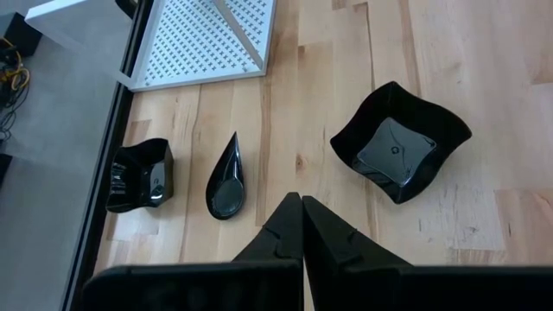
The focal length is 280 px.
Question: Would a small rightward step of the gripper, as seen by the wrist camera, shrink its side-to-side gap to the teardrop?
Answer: no

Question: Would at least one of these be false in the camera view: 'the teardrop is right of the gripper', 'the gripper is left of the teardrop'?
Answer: yes

